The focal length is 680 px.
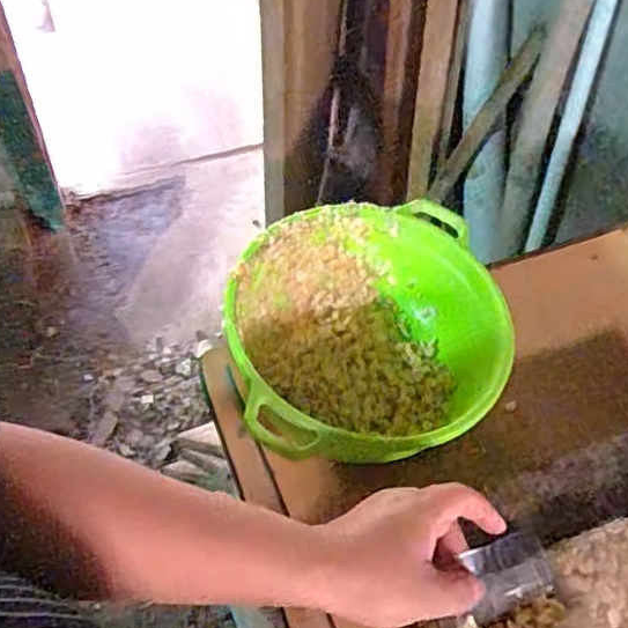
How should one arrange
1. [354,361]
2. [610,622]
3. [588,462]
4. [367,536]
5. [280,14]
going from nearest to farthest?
1. [367,536]
2. [610,622]
3. [588,462]
4. [354,361]
5. [280,14]

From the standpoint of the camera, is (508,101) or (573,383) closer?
(573,383)

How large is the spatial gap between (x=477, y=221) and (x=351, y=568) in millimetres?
1093

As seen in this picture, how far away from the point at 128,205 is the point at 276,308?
4.653ft

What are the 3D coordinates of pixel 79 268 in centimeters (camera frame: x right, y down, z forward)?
(-62.3, -12.1, 173.8)

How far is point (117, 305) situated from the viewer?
1701 millimetres

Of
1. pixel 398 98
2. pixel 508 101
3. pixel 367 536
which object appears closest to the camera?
pixel 367 536

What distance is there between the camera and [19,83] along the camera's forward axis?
4.563 ft

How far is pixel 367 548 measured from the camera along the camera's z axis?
0.376 metres

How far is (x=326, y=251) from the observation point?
1.946 ft

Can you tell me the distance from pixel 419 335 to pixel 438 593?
0.270 metres

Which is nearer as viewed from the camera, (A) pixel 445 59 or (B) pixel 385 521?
(B) pixel 385 521

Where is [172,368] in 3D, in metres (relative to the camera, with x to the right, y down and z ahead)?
(-0.345, 0.129, 1.622)

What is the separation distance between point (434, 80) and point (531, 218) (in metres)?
0.339

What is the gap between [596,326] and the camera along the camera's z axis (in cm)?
64.5

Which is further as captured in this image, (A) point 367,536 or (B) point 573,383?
(B) point 573,383

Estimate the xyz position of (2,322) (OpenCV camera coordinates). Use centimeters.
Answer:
(-75.0, 1.8, 156.8)

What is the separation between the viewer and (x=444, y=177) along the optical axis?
137.5 centimetres

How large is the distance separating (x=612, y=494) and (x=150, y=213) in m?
1.599

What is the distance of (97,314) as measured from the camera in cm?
168.1

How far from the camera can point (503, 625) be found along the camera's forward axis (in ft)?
1.378

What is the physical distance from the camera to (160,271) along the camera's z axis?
1.767m

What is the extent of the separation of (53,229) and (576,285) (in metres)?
1.445
